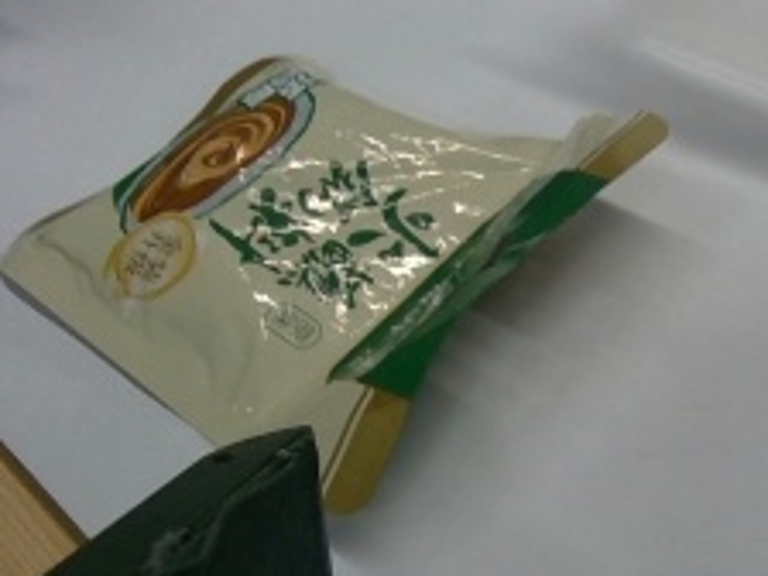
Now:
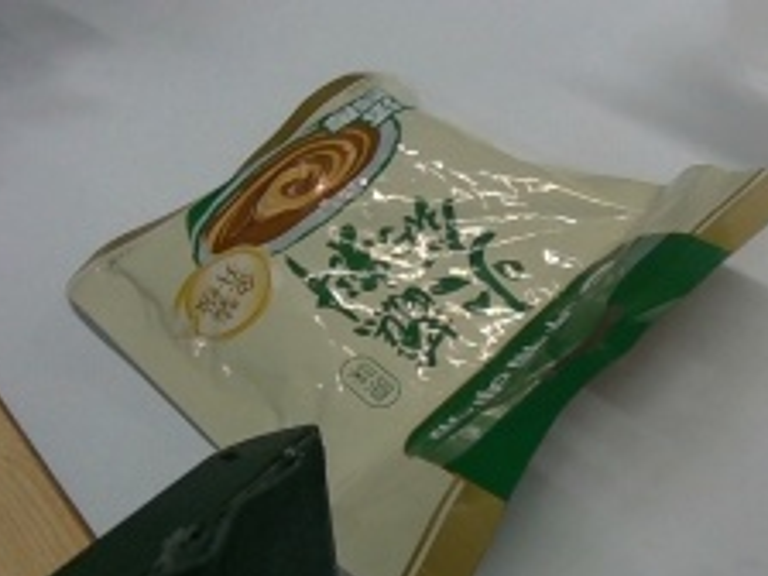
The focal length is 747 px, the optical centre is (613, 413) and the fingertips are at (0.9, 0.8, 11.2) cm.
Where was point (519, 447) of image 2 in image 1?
[419, 358]
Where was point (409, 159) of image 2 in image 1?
[324, 128]
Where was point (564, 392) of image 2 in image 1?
[455, 312]
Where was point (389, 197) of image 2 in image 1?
[305, 162]
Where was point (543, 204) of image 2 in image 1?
[451, 161]
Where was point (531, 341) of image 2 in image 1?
[440, 280]
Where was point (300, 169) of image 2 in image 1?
[220, 142]
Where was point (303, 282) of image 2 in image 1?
[227, 242]
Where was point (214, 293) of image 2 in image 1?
[142, 256]
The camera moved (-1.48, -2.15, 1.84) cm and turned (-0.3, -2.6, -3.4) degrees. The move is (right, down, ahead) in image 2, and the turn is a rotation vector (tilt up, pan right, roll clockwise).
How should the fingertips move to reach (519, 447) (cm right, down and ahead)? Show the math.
Match in image 1: (419, 358)
Lens distortion: small
Without the rotation = (419, 358) rotated by (0.3, 2.6, 3.4) degrees = (458, 344)
Disparity in y = 344 - 447 = -103 px
Pixels from centre = 344 - 413 = -69 px
Depth = (focal length * move down - pixels from centre * move ahead) / disparity = (747 * (-2.15) - (-69) * 1.84) / (-103) = (-1606.05 - (-126.96)) / (-103) = -1479.09 / (-103) = 14.4 cm
Right of the camera = (x - centre x) * depth / focal length = (519 - 613) * 14.4 / 747 = -1.8 cm
Down from the camera = (y - centre y) * depth / focal length = (447 - 413) * 14.4 / 747 = 0.7 cm
Offset = (right, down, depth) - fingertips = (-1.8, 0.7, 14.4) - (0.9, 0.8, 11.2) = (-2.7, -0.1, 3.2) cm
Between the fingers? no
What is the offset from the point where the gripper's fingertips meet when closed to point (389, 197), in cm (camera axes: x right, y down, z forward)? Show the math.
Match in image 1: (305, 162)
Lens distortion: small
Without the rotation = (305, 162) rotated by (0.3, 2.6, 3.4) degrees = (359, 145)
Disparity in y = 145 - 197 = -52 px
Pixels from centre = 145 - 413 = -268 px
Depth = (focal length * move down - pixels from centre * move ahead) / disparity = (747 * (-2.15) - (-268) * 1.84) / (-52) = (-1606.05 - (-493.12)) / (-52) = -1112.93 / (-52) = 21.4 cm
Right of the camera = (x - centre x) * depth / focal length = (389 - 613) * 21.4 / 747 = -6.4 cm
Down from the camera = (y - centre y) * depth / focal length = (197 - 413) * 21.4 / 747 = -6.2 cm
Offset = (right, down, depth) - fingertips = (-6.4, -6.2, 21.4) - (0.9, 0.8, 11.2) = (-7.3, -7.0, 10.2) cm
Between the fingers? no
